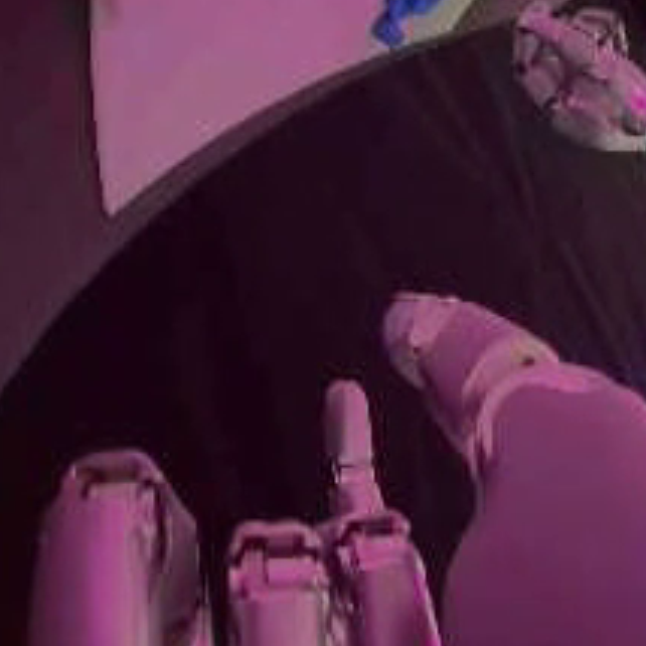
Input: Where along the depth axis is the surface at (511,179), counting from the camera? Tell me briefly.
Output: Looking through the camera, the surface at (511,179) is about 894 mm away.
Input: Where along the depth axis is the surface at (318,61), counting from the camera? Tell me briefly.
Output: Looking through the camera, the surface at (318,61) is about 312 mm away.
Input: Where along the depth axis is the surface at (167,191), counting from the camera? Tell me briefly.
Output: Looking through the camera, the surface at (167,191) is about 291 mm away.
Input: Where along the depth axis is the surface at (602,306), counting from the camera? Tell me briefly.
Output: Looking through the camera, the surface at (602,306) is about 959 mm away.
Input: Where along the depth axis is the surface at (131,128), counting from the camera? Tell me briefly.
Output: Looking through the camera, the surface at (131,128) is about 209 mm away.
Input: Where along the depth axis is the surface at (581,291), counting from the camera? Tell me briefly.
Output: Looking through the camera, the surface at (581,291) is about 933 mm away.
